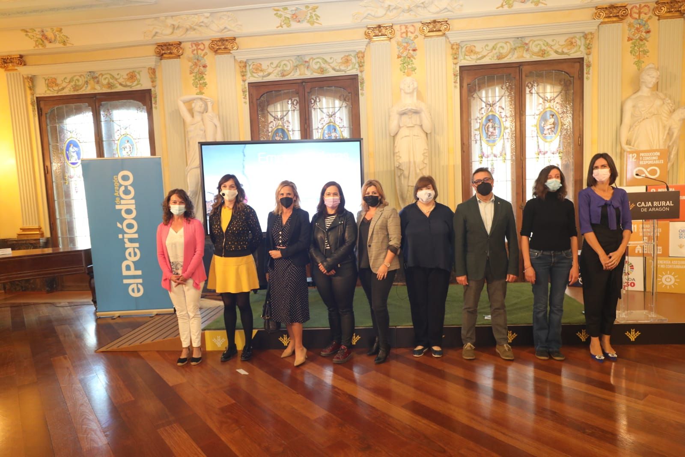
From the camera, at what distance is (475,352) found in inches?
142

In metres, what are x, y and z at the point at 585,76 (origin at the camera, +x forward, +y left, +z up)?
(5.53, -3.10, 1.94)

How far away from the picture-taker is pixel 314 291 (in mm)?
5523

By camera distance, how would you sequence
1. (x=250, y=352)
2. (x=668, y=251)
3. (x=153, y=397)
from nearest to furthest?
(x=153, y=397)
(x=250, y=352)
(x=668, y=251)

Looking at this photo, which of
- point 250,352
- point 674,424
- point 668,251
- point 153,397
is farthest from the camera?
point 668,251

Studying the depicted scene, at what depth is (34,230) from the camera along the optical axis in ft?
21.2

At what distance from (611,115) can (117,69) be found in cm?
667

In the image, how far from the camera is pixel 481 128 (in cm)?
581

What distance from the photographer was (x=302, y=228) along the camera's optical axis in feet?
11.3

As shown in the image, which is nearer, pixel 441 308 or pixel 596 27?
pixel 441 308

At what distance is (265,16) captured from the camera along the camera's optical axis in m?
5.80

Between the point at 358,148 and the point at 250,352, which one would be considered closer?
the point at 250,352

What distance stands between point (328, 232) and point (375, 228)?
14.6 inches

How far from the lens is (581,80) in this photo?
5574 mm

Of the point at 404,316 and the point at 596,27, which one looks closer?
the point at 404,316

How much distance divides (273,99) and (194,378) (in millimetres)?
4026

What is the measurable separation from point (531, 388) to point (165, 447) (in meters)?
2.29

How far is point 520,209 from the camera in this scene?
581 cm

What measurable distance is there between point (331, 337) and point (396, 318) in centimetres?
69

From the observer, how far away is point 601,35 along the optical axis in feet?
17.9

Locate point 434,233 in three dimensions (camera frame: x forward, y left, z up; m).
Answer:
(3.38, -0.71, -0.03)

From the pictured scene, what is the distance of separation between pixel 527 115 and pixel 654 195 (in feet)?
7.96

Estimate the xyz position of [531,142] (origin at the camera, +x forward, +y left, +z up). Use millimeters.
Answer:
(5762, -2511, 1140)
